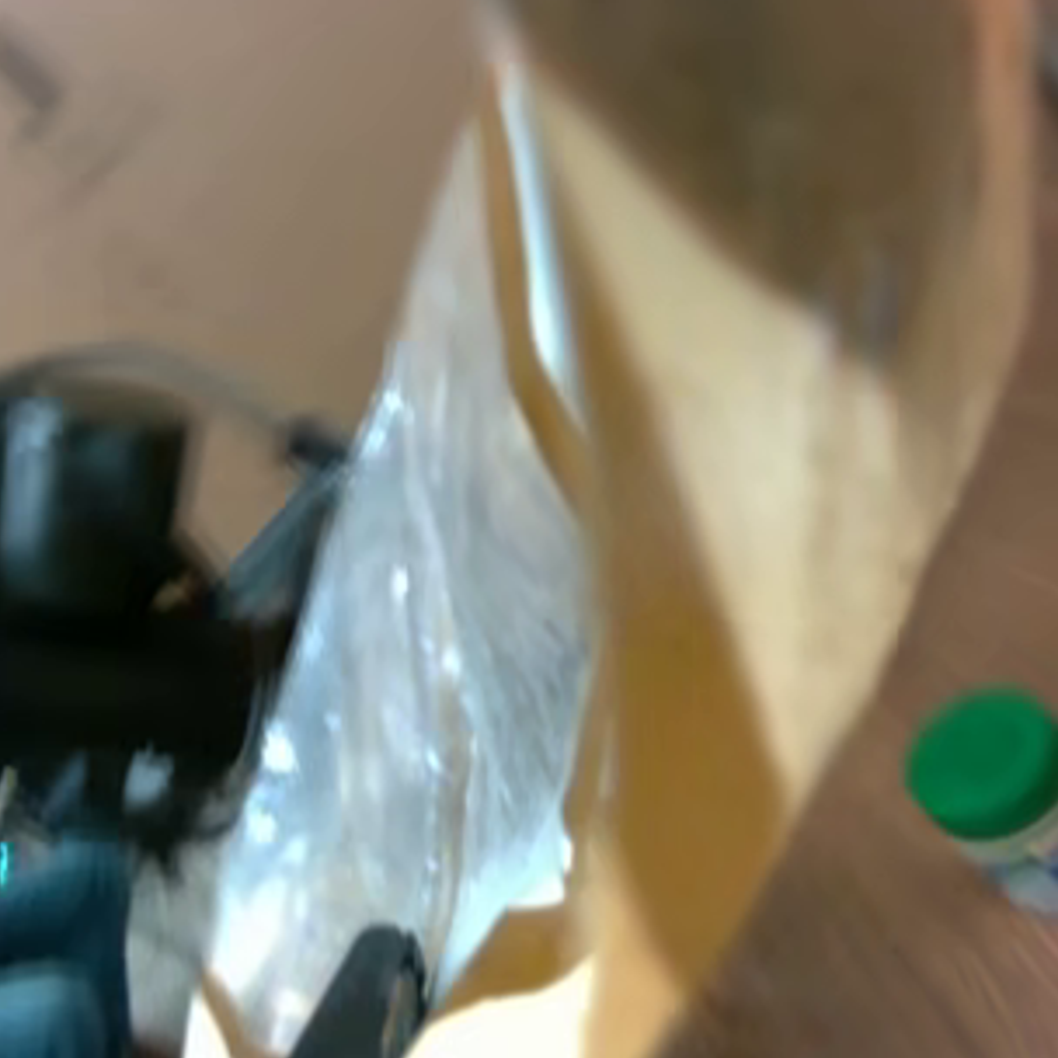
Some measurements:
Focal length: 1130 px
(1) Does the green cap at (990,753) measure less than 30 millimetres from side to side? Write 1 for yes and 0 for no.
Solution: 0
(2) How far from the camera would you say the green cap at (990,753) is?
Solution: 46.1 centimetres
